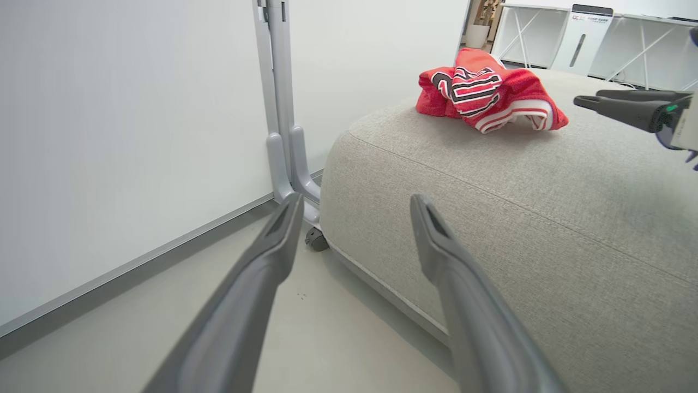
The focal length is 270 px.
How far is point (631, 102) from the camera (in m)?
0.273
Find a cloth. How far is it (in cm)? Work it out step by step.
Pixel: (476, 91)
Edges: (483, 132), (504, 67)
Size in the image = √((504 - 483)² + (132 - 67)²) = 68 px
Physical size ≈ 8.3 cm
Distance from the camera = focal length · physical size / size in the image = 270 · 8.3 / 68 = 33.0 cm
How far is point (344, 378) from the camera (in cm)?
41.7
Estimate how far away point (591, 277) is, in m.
0.241
